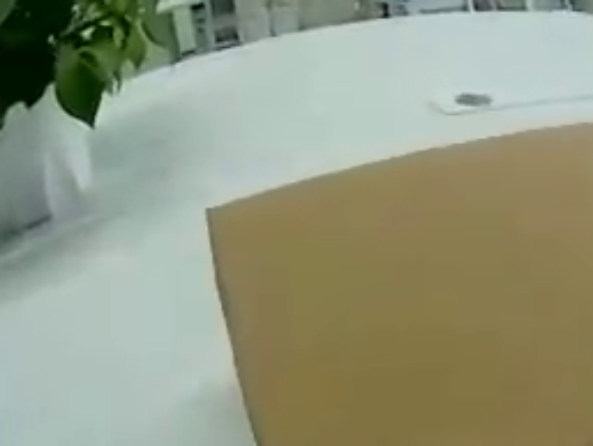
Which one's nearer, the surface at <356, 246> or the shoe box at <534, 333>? Of the two, the surface at <356, 246> and the shoe box at <534, 333>, the one nearest the camera is the shoe box at <534, 333>.
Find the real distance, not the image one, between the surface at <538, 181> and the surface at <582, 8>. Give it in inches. The distance of the surface at <538, 181> from the surface at <582, 8> is about 140.1 inches.
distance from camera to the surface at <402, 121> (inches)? The estimated depth of the surface at <402, 121> from the camera is 19.0 inches.
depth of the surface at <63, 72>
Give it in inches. The depth at the surface at <63, 72> is 13.9 inches.
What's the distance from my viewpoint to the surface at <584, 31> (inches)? The camera is separated from the surface at <584, 31> by 32.6 inches.
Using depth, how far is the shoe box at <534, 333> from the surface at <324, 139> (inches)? Measured in 3D, the distance from the shoe box at <534, 333> to the surface at <324, 139> is 14.9 inches.
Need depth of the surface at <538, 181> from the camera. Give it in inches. The distance from the camera to the surface at <538, 181> is 6.7 inches.
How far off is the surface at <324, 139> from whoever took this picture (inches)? Measured from the camera, the surface at <324, 139> is 18.6 inches away.
